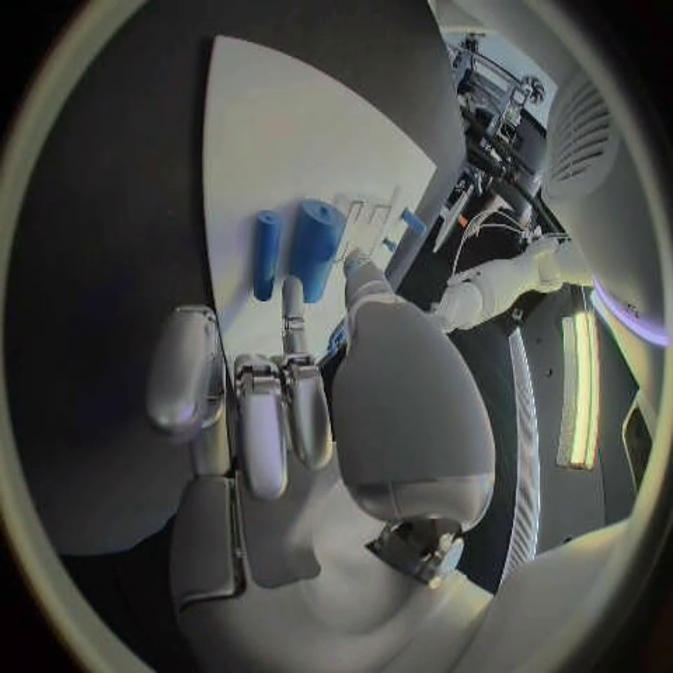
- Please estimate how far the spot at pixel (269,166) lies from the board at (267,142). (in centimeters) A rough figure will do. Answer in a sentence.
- It comes to 1 centimetre.
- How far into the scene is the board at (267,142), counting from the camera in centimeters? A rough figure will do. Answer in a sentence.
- It's 7 centimetres away.
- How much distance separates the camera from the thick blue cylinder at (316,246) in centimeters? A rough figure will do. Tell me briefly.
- 12 centimetres or so.
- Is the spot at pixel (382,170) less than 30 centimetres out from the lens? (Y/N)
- Y
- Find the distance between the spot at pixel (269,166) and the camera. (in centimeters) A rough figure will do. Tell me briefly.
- 8 centimetres from the camera.
